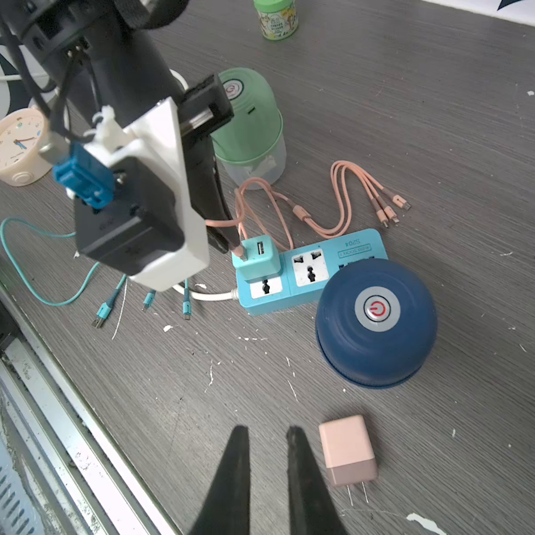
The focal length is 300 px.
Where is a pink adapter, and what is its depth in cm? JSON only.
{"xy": [346, 449], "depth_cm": 25.3}
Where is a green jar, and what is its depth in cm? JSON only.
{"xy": [276, 18], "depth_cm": 46.4}
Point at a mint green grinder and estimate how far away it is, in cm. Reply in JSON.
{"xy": [254, 120], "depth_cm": 30.5}
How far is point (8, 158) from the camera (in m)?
0.49
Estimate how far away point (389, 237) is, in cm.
33.9
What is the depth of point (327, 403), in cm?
29.3
